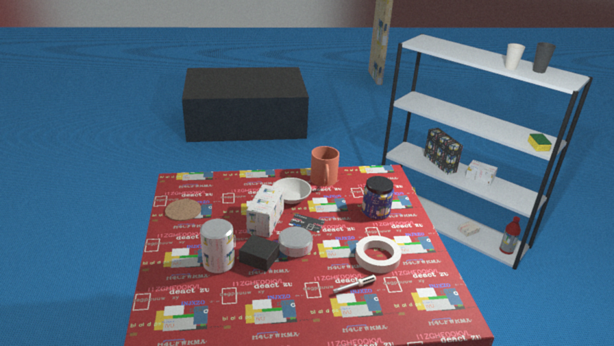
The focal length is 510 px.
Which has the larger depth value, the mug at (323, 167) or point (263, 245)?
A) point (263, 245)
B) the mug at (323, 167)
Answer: B)
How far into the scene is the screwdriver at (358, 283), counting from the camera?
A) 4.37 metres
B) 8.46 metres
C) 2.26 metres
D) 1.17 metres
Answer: D)
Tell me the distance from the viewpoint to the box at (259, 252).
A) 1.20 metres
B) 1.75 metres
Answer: A)
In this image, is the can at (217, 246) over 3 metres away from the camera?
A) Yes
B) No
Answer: B)
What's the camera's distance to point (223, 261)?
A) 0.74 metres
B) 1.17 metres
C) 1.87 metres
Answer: B)
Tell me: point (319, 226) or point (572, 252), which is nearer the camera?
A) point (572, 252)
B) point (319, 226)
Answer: B)
